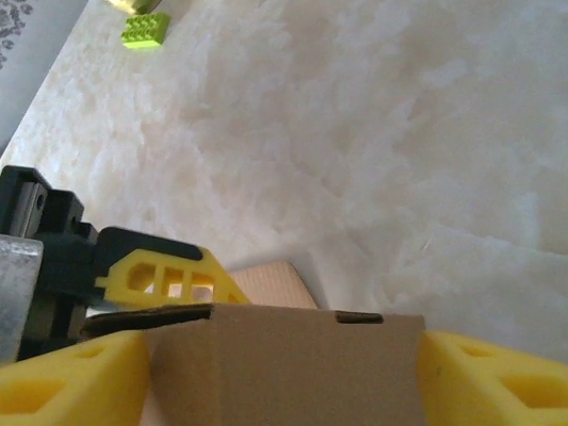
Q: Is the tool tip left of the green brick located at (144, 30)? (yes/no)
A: No
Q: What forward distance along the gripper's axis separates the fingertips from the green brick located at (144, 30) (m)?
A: 0.386
